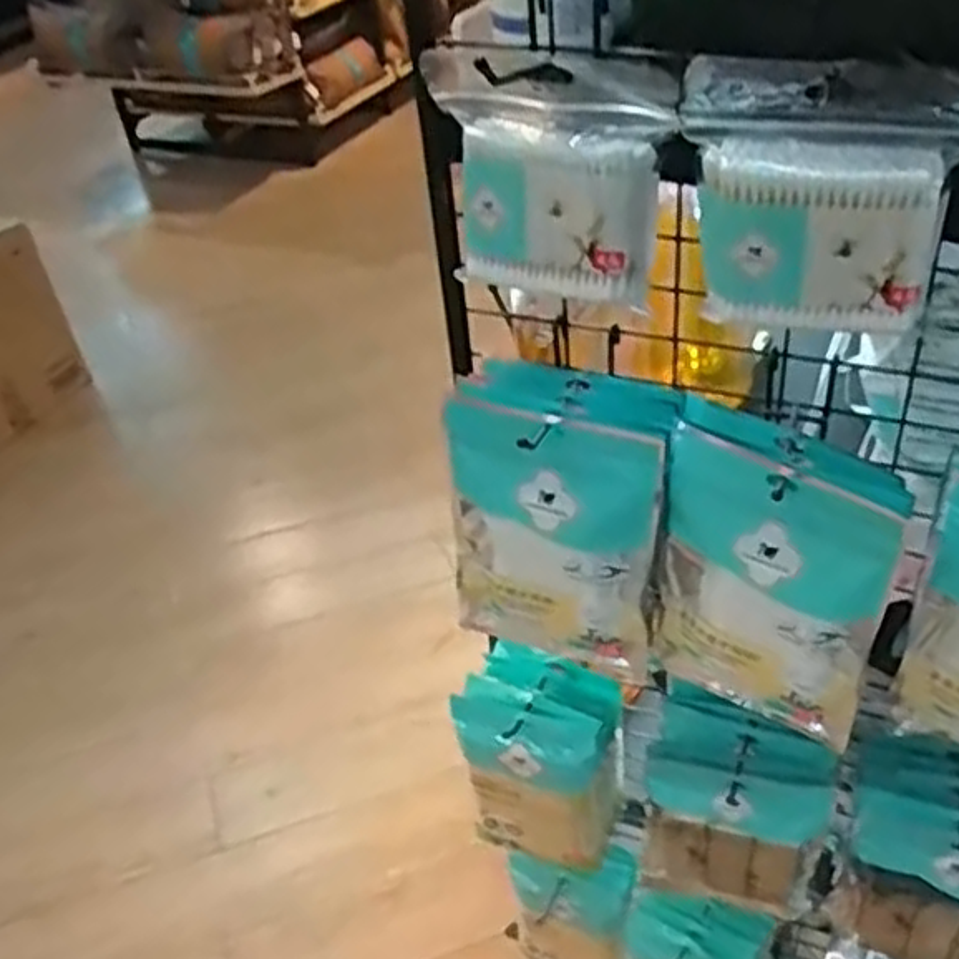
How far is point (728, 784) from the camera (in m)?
0.676
